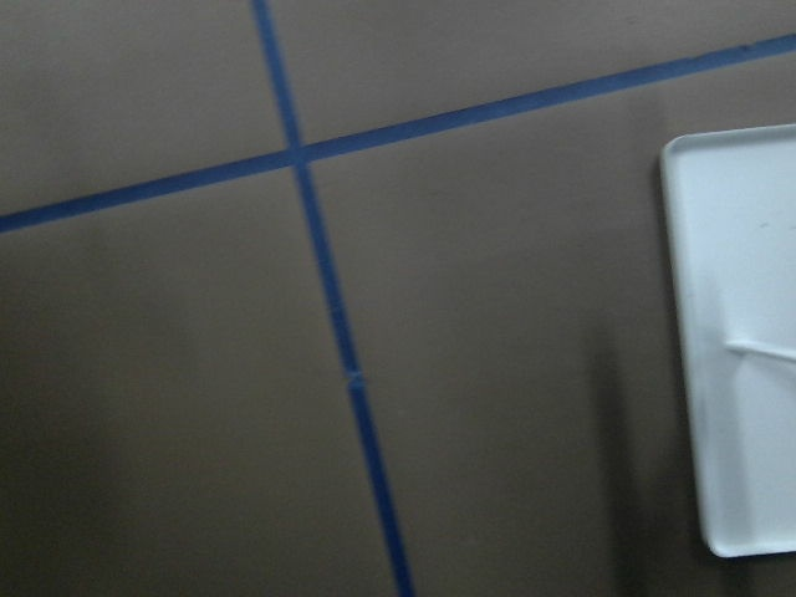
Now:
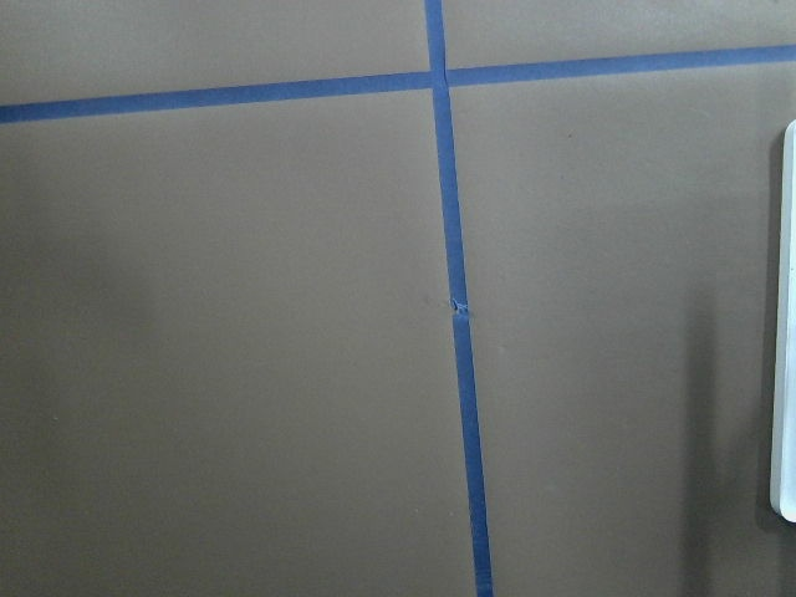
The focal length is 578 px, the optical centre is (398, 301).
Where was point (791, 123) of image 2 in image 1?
[667, 145]
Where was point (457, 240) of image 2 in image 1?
[338, 312]
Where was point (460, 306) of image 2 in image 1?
[353, 374]
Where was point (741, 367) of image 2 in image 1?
[651, 402]
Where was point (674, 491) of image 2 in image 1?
[598, 539]
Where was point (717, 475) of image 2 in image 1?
[641, 518]
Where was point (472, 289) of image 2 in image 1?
[360, 358]
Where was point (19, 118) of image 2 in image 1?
out of view
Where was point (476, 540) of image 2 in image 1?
out of view
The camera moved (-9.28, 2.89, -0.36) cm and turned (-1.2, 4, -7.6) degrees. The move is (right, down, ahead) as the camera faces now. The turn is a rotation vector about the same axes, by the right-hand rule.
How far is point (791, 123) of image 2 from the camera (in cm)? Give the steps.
In image 1: (667, 145)
Lens distortion: small
Corrected for the turn = (667, 145) rotated by (1.2, -4, 7.6) degrees = (639, 170)
Shift in x = 639 − 791 = -152 px
Pixels from centre = 639 − 398 = 241 px
Depth = (focal length × move right − pixels from centre × move ahead) ÷ shift = (578 × (-9.28) − 241 × (-0.36)) ÷ (-152) = (-5363.84 − (-86.76)) ÷ (-152) = -5277.08 ÷ (-152) = 34.7 cm
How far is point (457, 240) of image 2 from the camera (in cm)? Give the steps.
In image 1: (338, 312)
Lens distortion: small
Corrected for the turn = (338, 312) rotated by (1.2, -4, 7.6) degrees = (297, 289)
Shift in x = 297 − 457 = -160 px
Pixels from centre = 297 − 398 = -101 px
Depth = (focal length × move right − pixels from centre × move ahead) ÷ shift = (578 × (-9.28) − (-101) × (-0.36)) ÷ (-160) = (-5363.84 − 36.36) ÷ (-160) = -5400.2 ÷ (-160) = 33.8 cm
